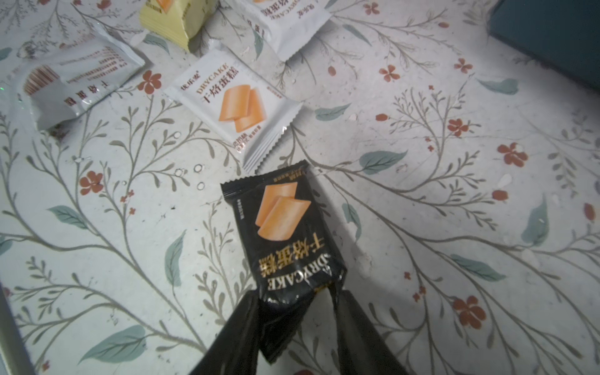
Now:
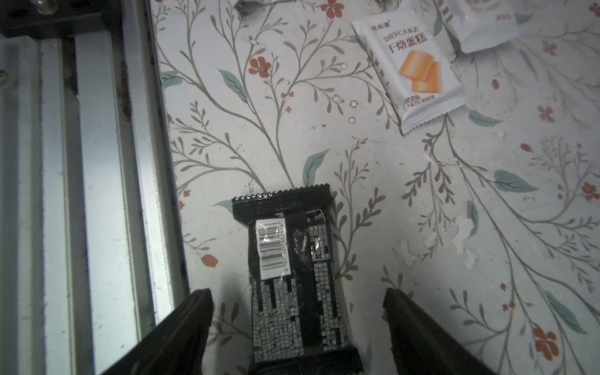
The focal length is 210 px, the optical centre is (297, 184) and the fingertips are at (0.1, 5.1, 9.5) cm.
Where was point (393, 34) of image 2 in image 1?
[205, 83]
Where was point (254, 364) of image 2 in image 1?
out of view
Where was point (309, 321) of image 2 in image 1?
out of view
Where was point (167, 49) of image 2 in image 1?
out of view
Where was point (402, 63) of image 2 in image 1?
[220, 109]
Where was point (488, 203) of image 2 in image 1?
[364, 196]
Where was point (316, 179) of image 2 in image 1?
[181, 270]
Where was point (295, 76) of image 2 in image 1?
[130, 172]
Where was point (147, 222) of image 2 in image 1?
out of view
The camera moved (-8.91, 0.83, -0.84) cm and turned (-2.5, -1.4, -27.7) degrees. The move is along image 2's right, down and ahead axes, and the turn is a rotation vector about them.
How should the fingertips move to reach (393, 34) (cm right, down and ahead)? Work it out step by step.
In image 1: (205, 83)
Lens distortion: small
Corrected for the turn = (205, 83) rotated by (2.5, 1.4, 27.7) degrees = (269, 42)
Shift in x = 269 - 393 = -124 px
Pixels from centre = 269 - 297 = -28 px
Depth = (focal length · move right - pixels from centre · move ahead) / shift = (210 · (-8.91) - (-28) · (-0.84)) / (-124) = (-1871.1 - 23.52) / (-124) = -1894.62 / (-124) = 15.3 cm
Right of the camera ≈ 7.0 cm
Down from the camera ≈ -10.2 cm
From the fingertips = (right, down, depth) - fingertips = (7.0, -10.2, 15.3) - (0.1, 5.1, 9.5) = (6.9, -15.3, 5.8) cm
Would the fingertips close on that exact spot? no
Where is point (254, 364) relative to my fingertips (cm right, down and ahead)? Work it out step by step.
In image 1: out of view, so can't triangulate
Depth by eye ≈ 10.0 cm
Right of the camera ≈ -2.1 cm
Down from the camera ≈ 8.0 cm
From the fingertips = (right, down, depth) - fingertips = (-2.1, 8.0, 10.0) - (0.1, 5.1, 9.5) = (-2.2, 2.9, 0.5) cm
Would the fingertips close on that exact spot? no
